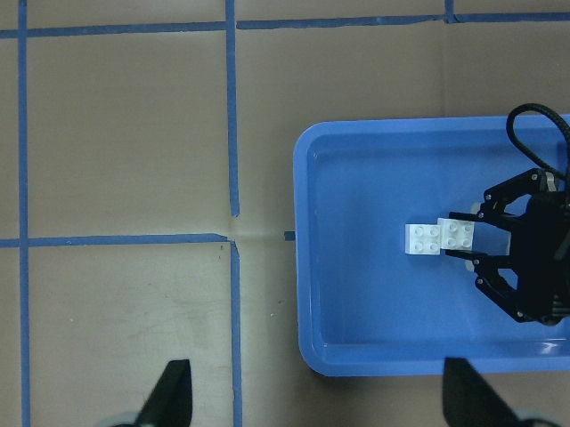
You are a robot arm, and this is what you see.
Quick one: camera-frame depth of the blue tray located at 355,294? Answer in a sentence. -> Along the camera's viewing axis, the blue tray located at 355,294 is 45.8cm out.
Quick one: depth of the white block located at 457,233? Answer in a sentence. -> Along the camera's viewing axis, the white block located at 457,233 is 43.8cm out.
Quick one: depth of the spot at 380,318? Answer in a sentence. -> Along the camera's viewing axis, the spot at 380,318 is 45.7cm out.
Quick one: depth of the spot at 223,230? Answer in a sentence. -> Along the camera's viewing axis, the spot at 223,230 is 46.4cm out.
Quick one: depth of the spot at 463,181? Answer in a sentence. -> Along the camera's viewing axis, the spot at 463,181 is 45.7cm out.
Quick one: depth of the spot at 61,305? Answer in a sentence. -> Along the camera's viewing axis, the spot at 61,305 is 46.7cm out.
